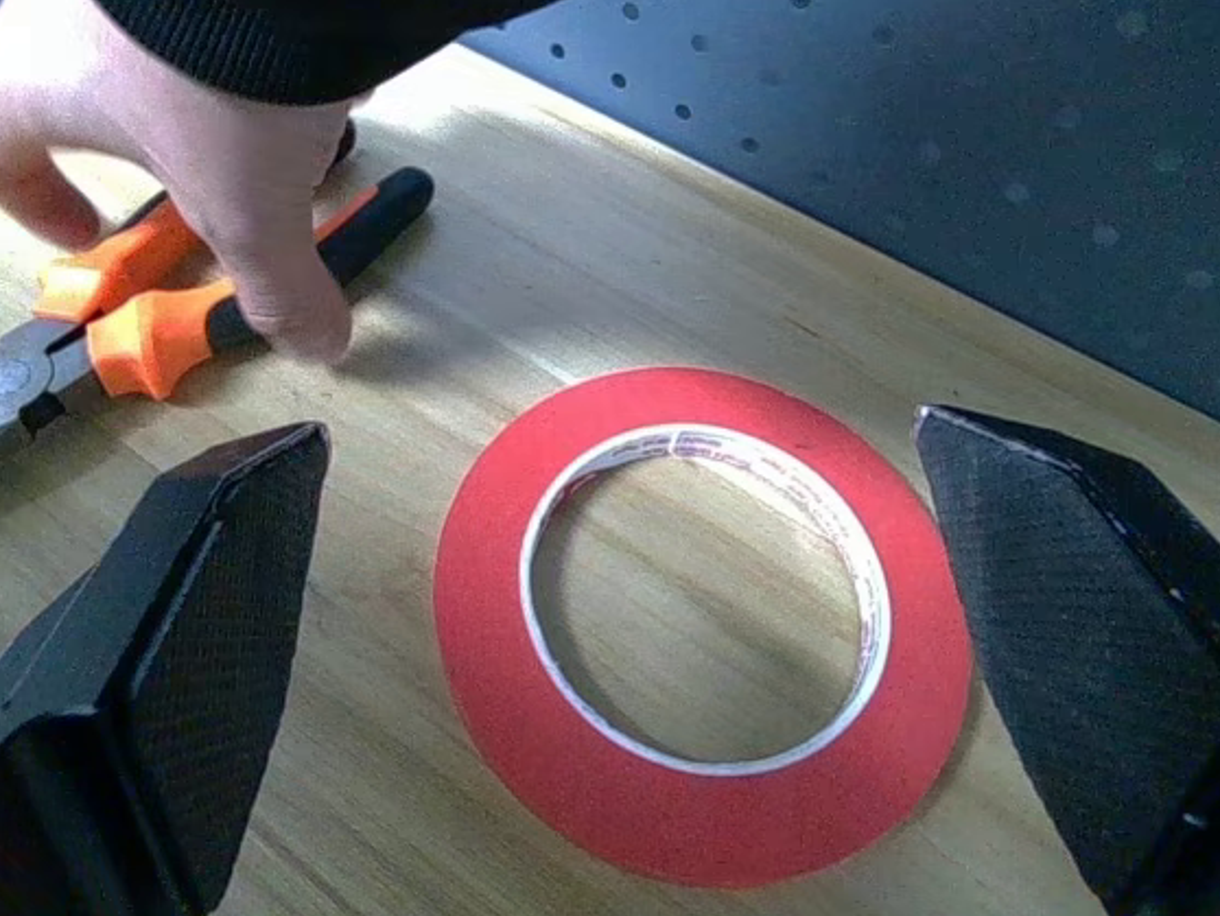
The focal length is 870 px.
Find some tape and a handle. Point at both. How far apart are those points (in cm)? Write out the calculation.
Tape: at (733, 825), depth ≈ 16.6 cm
Handle: at (158, 333), depth ≈ 21.1 cm
Gap across the image ≈ 16.4 cm
Depth gap = 21.1 − 16.6 = 4.5 cm
Straight-line distance = √(gap across the image² + depth gap²) = √(16.4² + 4.5²) = 17.0 cm
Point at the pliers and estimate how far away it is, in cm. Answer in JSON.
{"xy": [106, 337], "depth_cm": 20.8}
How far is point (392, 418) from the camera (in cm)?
21.9
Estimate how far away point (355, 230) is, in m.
0.246
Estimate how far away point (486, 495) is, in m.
0.205
